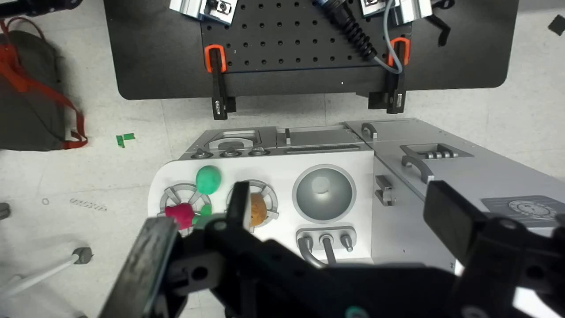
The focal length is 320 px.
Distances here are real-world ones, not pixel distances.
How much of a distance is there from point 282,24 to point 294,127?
56.0 cm

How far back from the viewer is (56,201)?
1354 millimetres

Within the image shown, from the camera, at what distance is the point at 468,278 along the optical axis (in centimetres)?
8.2

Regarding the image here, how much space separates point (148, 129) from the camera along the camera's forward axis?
1260 mm

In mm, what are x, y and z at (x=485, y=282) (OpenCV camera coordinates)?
(50, 31, 81)

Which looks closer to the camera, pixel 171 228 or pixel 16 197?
pixel 171 228

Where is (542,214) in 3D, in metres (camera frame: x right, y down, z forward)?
(0.333, 0.070, 0.415)

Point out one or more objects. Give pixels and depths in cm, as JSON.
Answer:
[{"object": "black table", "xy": [287, 81], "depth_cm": 72.0}]

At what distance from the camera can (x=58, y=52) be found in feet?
3.852

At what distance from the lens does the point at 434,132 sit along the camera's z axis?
0.915 m

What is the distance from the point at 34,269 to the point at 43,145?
0.666 m

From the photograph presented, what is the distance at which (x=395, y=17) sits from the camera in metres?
0.674

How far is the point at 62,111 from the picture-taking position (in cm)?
117.9

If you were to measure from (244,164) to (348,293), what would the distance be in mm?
741

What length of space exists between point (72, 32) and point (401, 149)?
3.870ft

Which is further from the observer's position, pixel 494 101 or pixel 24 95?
pixel 494 101

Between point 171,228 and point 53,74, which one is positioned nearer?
point 171,228

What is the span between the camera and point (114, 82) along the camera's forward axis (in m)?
1.209
